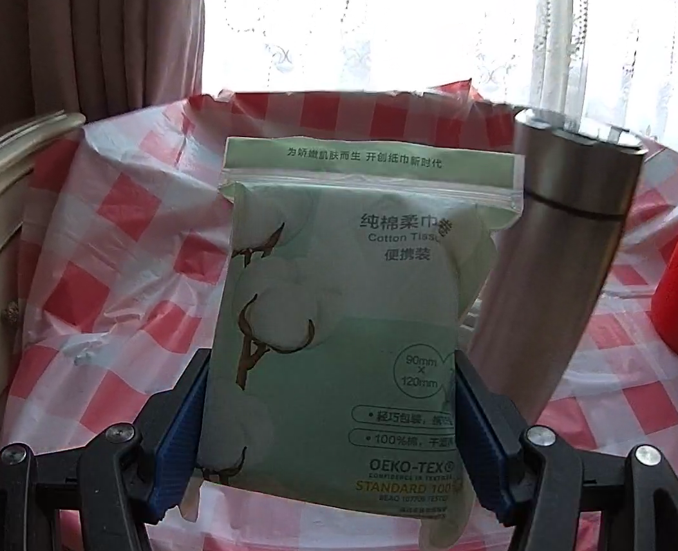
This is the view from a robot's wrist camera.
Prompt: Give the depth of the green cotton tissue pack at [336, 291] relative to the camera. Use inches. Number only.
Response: 4.0

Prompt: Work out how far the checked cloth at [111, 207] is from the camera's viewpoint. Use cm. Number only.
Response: 33.1

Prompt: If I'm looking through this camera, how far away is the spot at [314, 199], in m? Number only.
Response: 0.109

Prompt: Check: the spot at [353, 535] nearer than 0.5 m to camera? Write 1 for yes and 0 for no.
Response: 1

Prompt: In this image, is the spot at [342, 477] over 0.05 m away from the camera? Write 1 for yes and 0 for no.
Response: 1

